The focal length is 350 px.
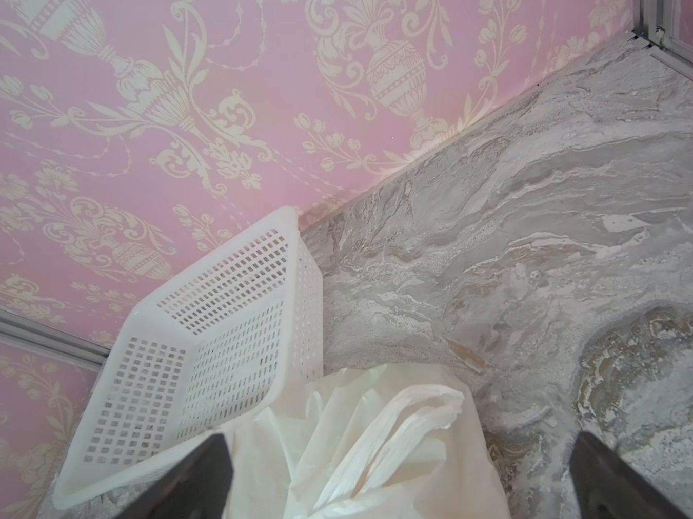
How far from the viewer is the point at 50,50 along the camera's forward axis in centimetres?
45.8

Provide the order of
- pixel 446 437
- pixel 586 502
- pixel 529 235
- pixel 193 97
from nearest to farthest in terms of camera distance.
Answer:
pixel 586 502
pixel 446 437
pixel 529 235
pixel 193 97

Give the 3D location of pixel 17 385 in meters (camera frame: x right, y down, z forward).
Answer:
(-0.634, 0.231, 0.789)

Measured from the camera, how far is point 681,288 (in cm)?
23.6

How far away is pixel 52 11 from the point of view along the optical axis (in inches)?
16.92

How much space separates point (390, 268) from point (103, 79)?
42.1 centimetres

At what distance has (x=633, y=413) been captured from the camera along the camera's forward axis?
0.222 metres

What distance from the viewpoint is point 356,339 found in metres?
0.421

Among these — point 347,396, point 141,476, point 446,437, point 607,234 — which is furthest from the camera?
point 141,476

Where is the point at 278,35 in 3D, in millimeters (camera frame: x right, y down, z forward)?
(-80, -257, 437)

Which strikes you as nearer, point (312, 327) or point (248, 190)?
point (312, 327)

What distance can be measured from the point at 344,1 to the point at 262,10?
96 mm

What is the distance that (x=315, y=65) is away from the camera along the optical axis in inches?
18.13

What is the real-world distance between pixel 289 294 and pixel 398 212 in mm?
207

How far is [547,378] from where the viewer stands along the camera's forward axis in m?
0.269

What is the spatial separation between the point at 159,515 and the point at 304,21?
1.551 feet

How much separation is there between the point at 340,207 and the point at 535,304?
0.367 m

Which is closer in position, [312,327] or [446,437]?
[446,437]

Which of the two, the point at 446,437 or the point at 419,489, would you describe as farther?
the point at 446,437

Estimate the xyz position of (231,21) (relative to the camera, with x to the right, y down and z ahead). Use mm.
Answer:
(-132, -263, 429)

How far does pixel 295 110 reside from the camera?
503mm

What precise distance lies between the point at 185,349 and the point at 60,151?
32.1 centimetres

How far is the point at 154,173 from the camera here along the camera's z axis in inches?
22.63
